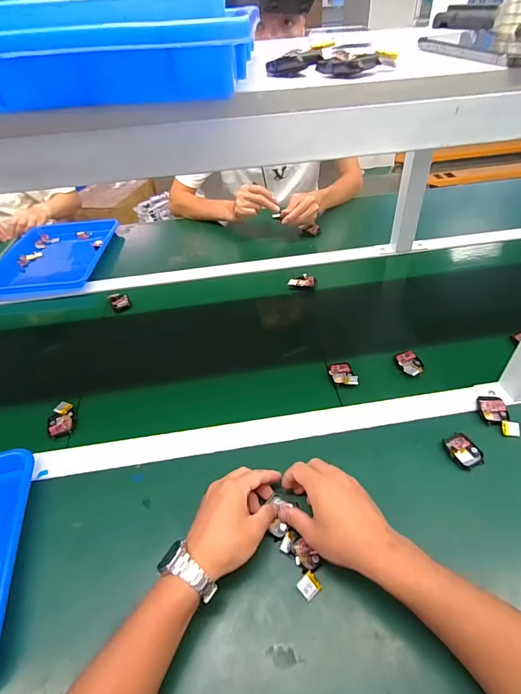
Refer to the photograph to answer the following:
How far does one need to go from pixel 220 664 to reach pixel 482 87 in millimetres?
563

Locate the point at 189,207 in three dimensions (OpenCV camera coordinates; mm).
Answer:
(-192, -381, 991)

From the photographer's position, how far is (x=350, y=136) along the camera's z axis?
0.969 ft

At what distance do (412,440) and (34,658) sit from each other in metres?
0.476

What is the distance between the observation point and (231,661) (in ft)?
1.218

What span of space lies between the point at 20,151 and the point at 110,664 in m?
0.416

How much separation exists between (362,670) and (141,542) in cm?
26.4

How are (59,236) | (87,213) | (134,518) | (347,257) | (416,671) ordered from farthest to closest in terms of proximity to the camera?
1. (87,213)
2. (59,236)
3. (347,257)
4. (134,518)
5. (416,671)

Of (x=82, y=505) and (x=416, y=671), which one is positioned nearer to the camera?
(x=416, y=671)

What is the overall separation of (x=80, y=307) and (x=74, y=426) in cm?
98.4

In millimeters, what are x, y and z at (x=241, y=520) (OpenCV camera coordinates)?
(-19, 178, 391)

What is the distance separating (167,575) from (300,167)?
3.334 feet

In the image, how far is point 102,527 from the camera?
463 mm

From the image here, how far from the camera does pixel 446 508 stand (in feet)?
1.477

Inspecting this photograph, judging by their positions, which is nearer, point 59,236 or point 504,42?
point 504,42

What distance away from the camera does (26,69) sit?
231 millimetres

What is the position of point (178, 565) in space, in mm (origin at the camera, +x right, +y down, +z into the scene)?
(-76, 205, 363)

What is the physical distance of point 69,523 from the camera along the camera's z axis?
1.524ft

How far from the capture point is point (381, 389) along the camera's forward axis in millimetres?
575

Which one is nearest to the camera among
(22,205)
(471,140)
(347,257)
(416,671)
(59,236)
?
(471,140)

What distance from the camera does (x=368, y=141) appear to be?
299 mm

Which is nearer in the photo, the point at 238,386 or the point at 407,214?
the point at 238,386

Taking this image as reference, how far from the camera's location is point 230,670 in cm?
36.7
